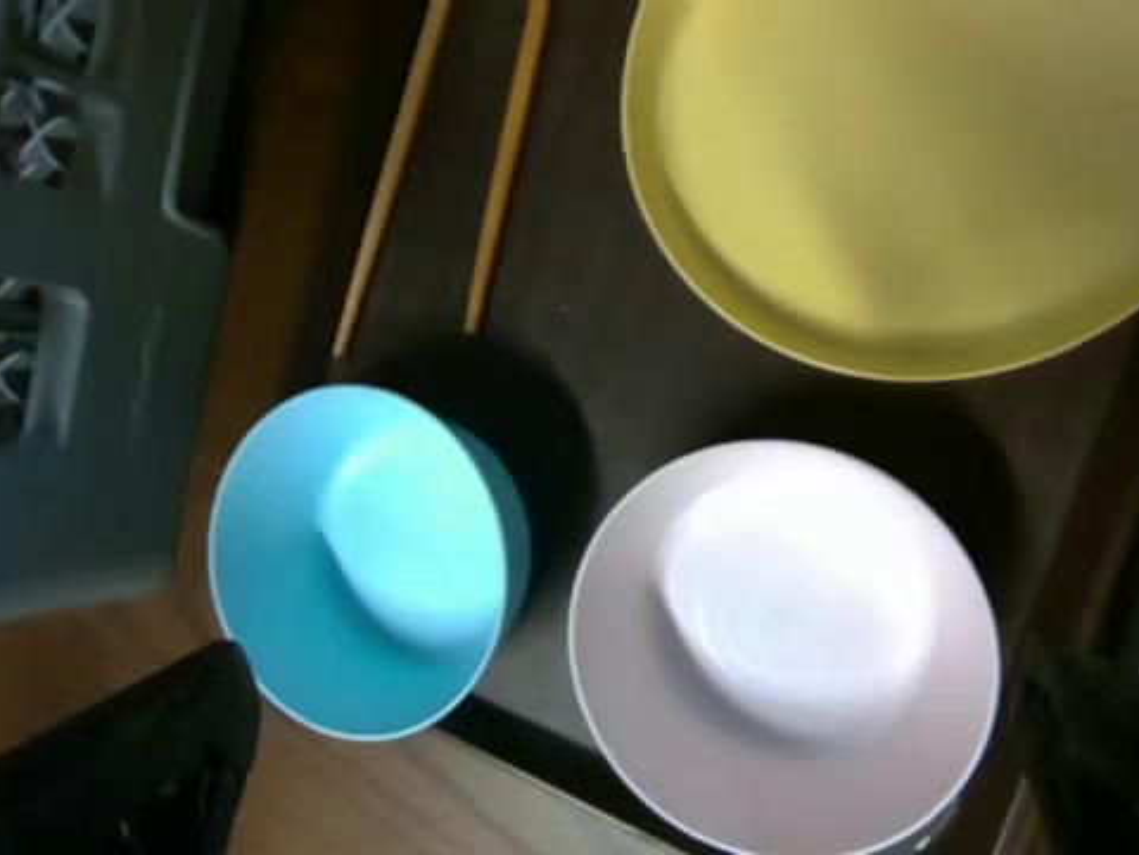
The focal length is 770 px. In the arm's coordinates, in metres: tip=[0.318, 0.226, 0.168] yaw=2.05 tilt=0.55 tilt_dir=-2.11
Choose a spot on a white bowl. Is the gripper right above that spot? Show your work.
White bowl: pixel (781, 594)
Spot straight below the gripper: (773, 547)
Error right in the picture ≈ 0.002 m
Error up in the picture ≈ -0.016 m
Picture right, in the arm's axes = (cos(yaw), sin(yaw)) = (cos(2.05), sin(2.05)) = (-0.461, 0.887)
Picture up, in the arm's axes = (-sin(yaw), cos(yaw)) = (-0.887, -0.461)
Move = error right * picture right + error up * picture up = 0.002 * (-0.461, 0.887) + (-0.016) * (-0.887, -0.461) = (0.013, 0.009) m
New position = tip + move = (0.318, 0.226) + (0.013, 0.009) = (0.331, 0.235) m
Length of the move = sqrt(0.013^2 + 0.009^2) = 0.016 m
Lined up (within 0.02 m)? 0.016 < 0.02, so yes
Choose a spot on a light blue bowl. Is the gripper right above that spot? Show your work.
Light blue bowl: pixel (371, 547)
Spot straight below the gripper: (773, 547)
Error right in the picture ≈ -0.158 m
Error up in the picture ≈ -0.008 m
Picture right, in the arm's axes = (cos(yaw), sin(yaw)) = (cos(2.05), sin(2.05)) = (-0.461, 0.887)
Picture up, in the arm's axes = (-sin(yaw), cos(yaw)) = (-0.887, -0.461)
Move = error right * picture right + error up * picture up = -0.158 * (-0.461, 0.887) + (-0.008) * (-0.887, -0.461) = (0.080, -0.136) m
New position = tip + move = (0.318, 0.226) + (0.080, -0.136) = (0.398, 0.090) m
Length of the move = sqrt(0.080^2 + (-0.136)^2) = 0.158 m
Lined up (within 0.02 m)? 0.158 >= 0.02, so no
